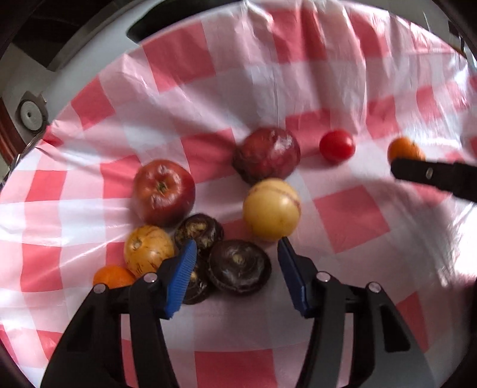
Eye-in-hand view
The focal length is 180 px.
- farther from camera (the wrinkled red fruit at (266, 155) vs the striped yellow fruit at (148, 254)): wrinkled red fruit
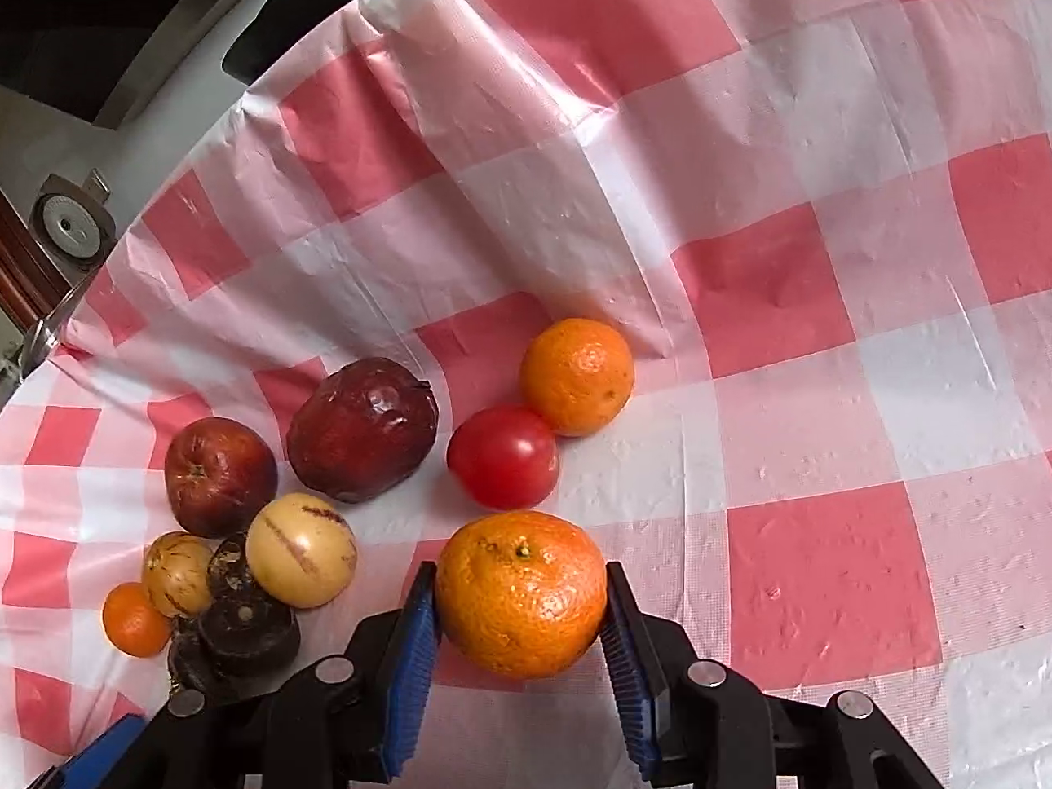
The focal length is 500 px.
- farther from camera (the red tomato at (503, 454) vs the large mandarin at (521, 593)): red tomato
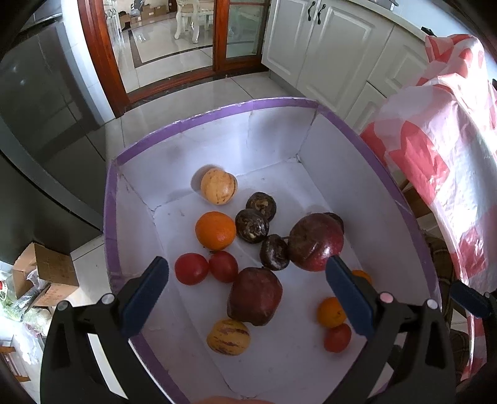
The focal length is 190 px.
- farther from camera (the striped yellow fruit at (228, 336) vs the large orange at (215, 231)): large orange
